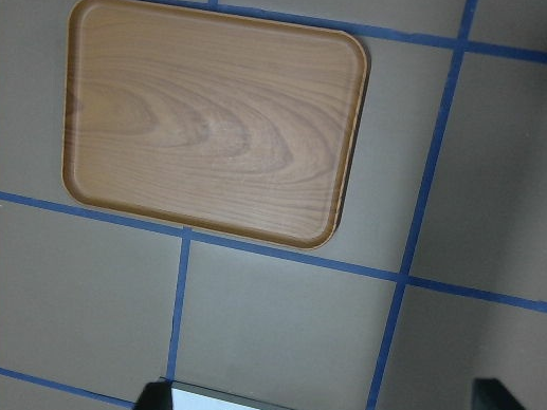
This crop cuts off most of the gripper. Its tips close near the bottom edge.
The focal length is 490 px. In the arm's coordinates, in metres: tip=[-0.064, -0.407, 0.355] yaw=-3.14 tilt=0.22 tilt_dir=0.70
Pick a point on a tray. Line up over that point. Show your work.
Tray: pixel (210, 119)
Where the gripper would land: (350, 188)
Error right in the picture ≈ -0.147 m
Error up in the picture ≈ 0.070 m
Picture right, in the arm's axes = (cos(yaw), sin(yaw)) = (cos(-3.14), sin(-3.14)) = (-1.000, -0.002)
Picture up, in the arm's axes = (-sin(yaw), cos(yaw)) = (0.002, -1.000)
Move = error right * picture right + error up * picture up = -0.147 * (-1.000, -0.002) + 0.070 * (0.002, -1.000) = (0.147, -0.070) m
New position = tip + move = (-0.064, -0.407) + (0.147, -0.070) = (0.083, -0.477) m
Distance to move = sqrt(0.147^2 + (-0.070)^2) = 0.163 m
Lined up before the move (within 0.02 m)? 0.163 >= 0.02, so no
